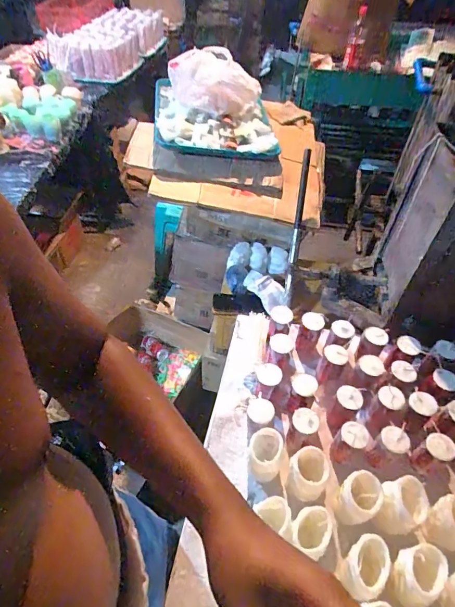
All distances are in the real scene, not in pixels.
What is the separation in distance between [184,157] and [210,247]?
28.0 cm

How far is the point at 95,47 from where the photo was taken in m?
1.819

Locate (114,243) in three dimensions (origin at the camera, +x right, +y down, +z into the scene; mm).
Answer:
(-615, -328, 2122)

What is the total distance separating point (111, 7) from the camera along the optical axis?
2068 millimetres

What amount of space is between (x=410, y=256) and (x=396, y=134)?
3.297 feet

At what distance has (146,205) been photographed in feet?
6.613

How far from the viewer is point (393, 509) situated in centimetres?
62.5

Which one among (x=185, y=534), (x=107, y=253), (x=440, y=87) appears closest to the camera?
(x=185, y=534)

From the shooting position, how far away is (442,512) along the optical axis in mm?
649

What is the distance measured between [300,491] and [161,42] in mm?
2551

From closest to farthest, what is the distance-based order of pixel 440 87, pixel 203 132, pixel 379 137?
1. pixel 203 132
2. pixel 440 87
3. pixel 379 137

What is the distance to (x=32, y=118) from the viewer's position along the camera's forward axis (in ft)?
5.082

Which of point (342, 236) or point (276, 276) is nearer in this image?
point (276, 276)

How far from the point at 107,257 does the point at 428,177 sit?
1713mm

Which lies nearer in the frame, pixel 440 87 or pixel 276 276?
pixel 276 276

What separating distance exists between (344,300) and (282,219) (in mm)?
261

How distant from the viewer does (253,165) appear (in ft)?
3.431

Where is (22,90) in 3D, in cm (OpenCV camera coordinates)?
(-86.7, -90.0, 164.1)

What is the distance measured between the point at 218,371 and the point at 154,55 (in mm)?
2080

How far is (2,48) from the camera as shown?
2142 millimetres

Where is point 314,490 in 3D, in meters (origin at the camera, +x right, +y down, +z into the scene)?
(0.148, 0.321, 0.666)

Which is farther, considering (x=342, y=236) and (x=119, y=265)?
(x=119, y=265)

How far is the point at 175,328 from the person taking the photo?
1.574 meters
